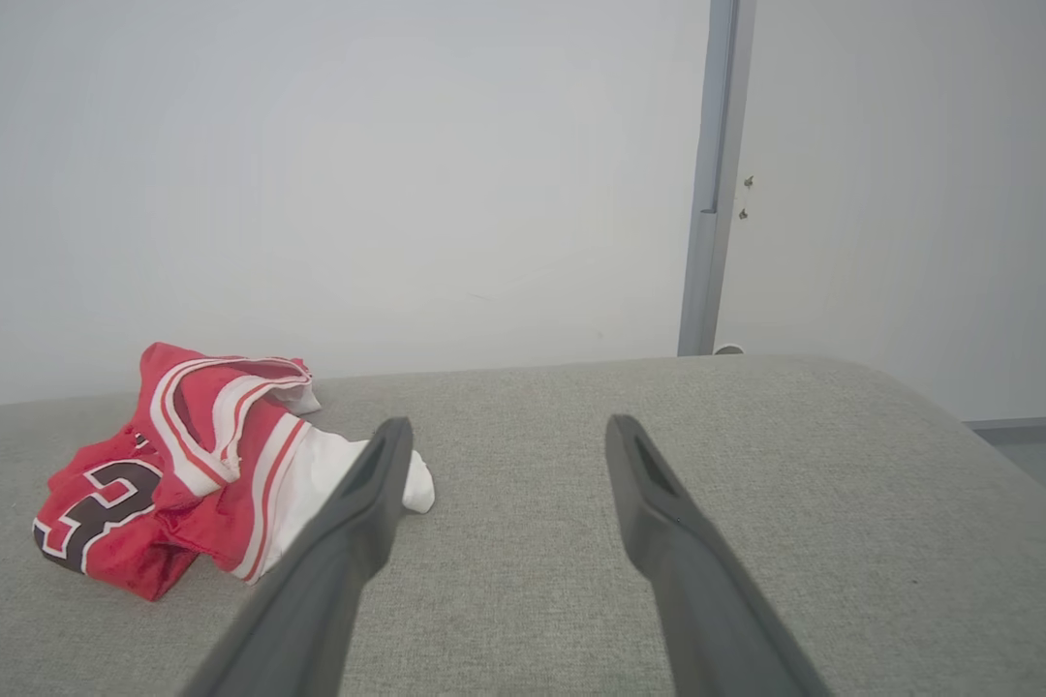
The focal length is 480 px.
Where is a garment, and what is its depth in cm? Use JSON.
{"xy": [169, 465], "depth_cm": 25.3}
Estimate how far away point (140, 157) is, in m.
0.51
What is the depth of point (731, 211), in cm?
58.4
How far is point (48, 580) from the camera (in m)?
0.25
